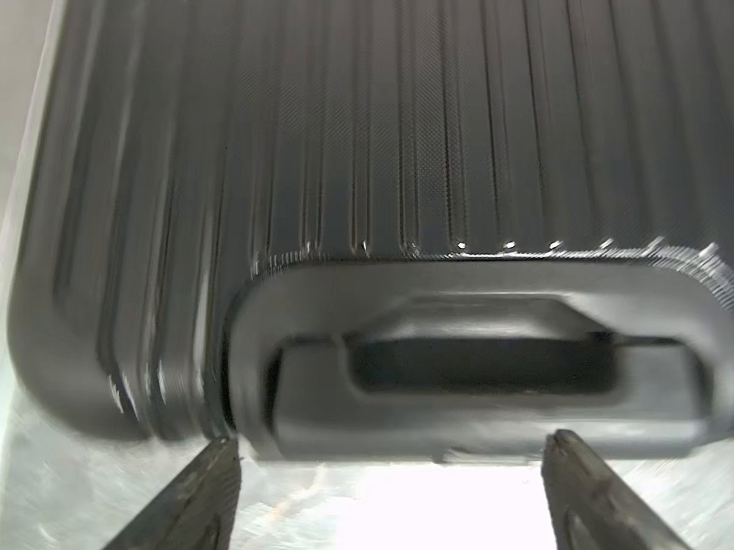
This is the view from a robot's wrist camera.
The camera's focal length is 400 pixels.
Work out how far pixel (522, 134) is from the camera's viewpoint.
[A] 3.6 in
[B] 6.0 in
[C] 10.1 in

B

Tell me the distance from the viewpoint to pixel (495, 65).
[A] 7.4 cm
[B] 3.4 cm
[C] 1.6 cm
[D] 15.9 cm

D

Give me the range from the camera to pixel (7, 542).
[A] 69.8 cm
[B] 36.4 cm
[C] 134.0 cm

B

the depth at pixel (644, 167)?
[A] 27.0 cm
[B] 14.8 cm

B

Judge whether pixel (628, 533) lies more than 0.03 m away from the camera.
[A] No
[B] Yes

B

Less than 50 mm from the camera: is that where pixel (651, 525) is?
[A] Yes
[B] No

B

